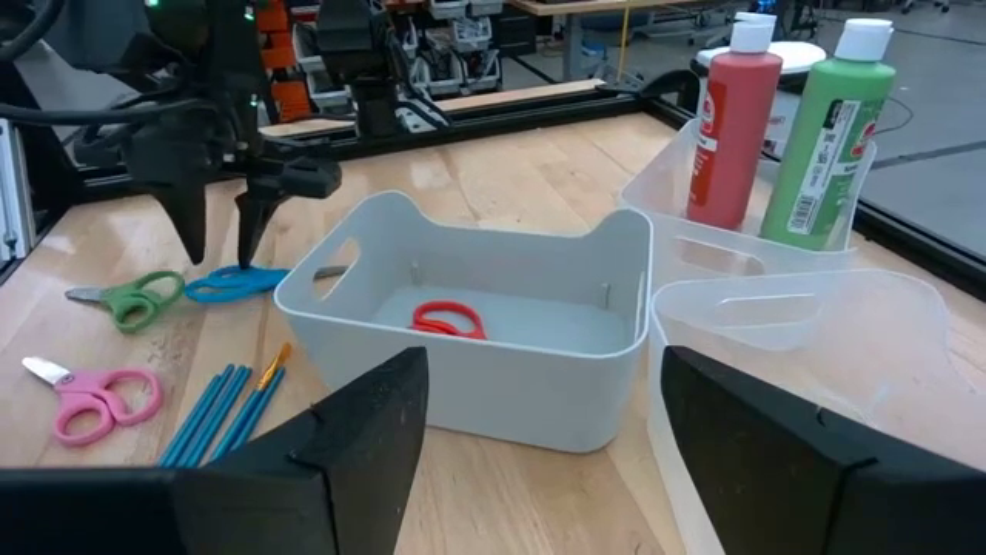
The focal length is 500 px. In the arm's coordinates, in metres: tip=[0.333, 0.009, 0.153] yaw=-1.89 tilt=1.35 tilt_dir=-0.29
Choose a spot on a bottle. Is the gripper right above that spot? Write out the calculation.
Bottle: pixel (851, 82)
Spot straight below the gripper: below the image
Gap right in the image ≈ 0.219 m
Gap up in the image ≈ 0.259 m
Image right, in the arm's axes = (cos(yaw), sin(yaw)) = (cos(-1.89), sin(-1.89)) = (-0.314, -0.949)
Image up, in the arm's axes = (-sin(yaw), cos(yaw)) = (0.949, -0.314)
Move = gap right * image right + gap up * image up = 0.219 * (-0.314, -0.949) + 0.259 * (0.949, -0.314) = (0.177, -0.289) m
Goal = tip + move = (0.333, 0.009) + (0.177, -0.289) = (0.510, -0.280) m
Length of the move = sqrt(0.177^2 + (-0.289)^2) = 0.339 m
Lined up (within 0.02 m)? 0.339 >= 0.02, so no
